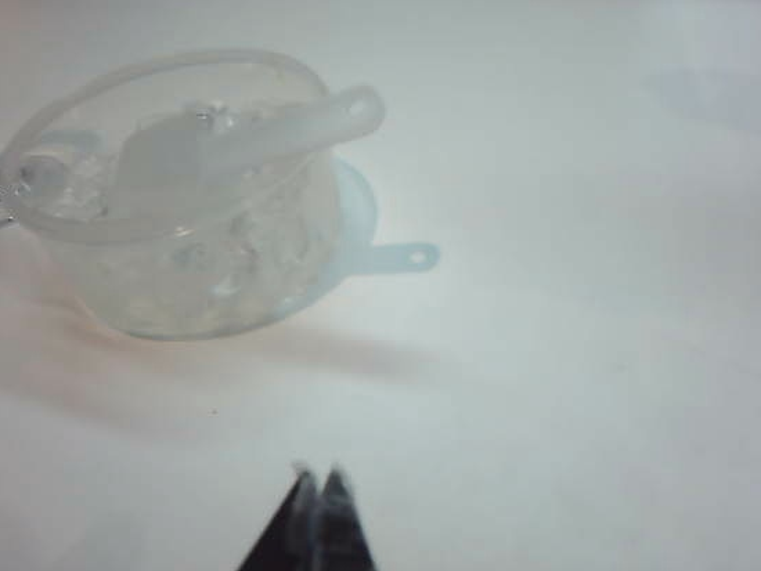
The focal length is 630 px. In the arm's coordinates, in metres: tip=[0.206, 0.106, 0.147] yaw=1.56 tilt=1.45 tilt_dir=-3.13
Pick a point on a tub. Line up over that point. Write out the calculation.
Tub: at (181, 284)
Spot straight below the gripper: below the picture
Error right in the picture ≈ -0.094 m
Error up in the picture ≈ 0.150 m
Picture right, in the arm's axes = (cos(yaw), sin(yaw)) = (cos(1.56), sin(1.56)) = (0.011, 1.000)
Picture up, in the arm's axes = (-sin(yaw), cos(yaw)) = (-1.000, 0.011)
Move = error right · picture right + error up · picture up = -0.094 · (0.011, 1.000) + 0.150 · (-1.000, 0.011) = (-0.151, -0.092) m
New position = tip + move = (0.206, 0.106) + (-0.151, -0.092) = (0.055, 0.014) m
Length of the move = √((-0.151)² + (-0.092)²) = 0.177 m
Lined up to begin with (within 0.02 m)? 0.177 ≥ 0.02, so no
